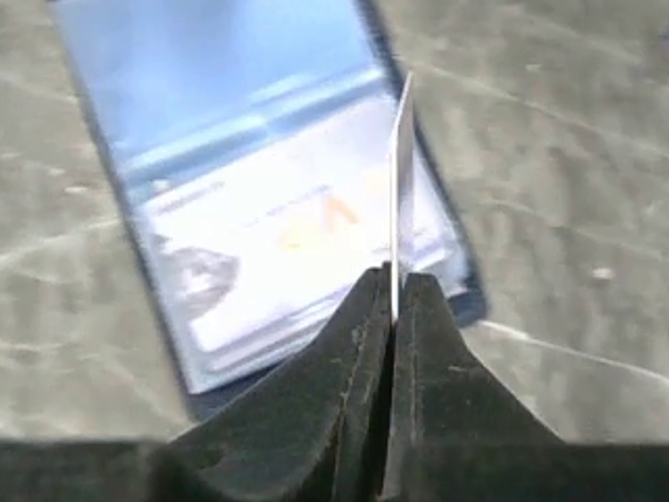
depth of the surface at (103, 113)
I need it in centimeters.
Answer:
approximately 30.4 centimeters
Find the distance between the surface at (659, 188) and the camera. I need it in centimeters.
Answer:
approximately 30.2 centimeters
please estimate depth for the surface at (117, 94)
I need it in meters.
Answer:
approximately 0.302 meters
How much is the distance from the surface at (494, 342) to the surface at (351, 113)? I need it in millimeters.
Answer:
approximately 91 millimeters
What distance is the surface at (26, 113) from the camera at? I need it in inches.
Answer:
approximately 12.5 inches
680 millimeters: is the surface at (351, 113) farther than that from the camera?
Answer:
no
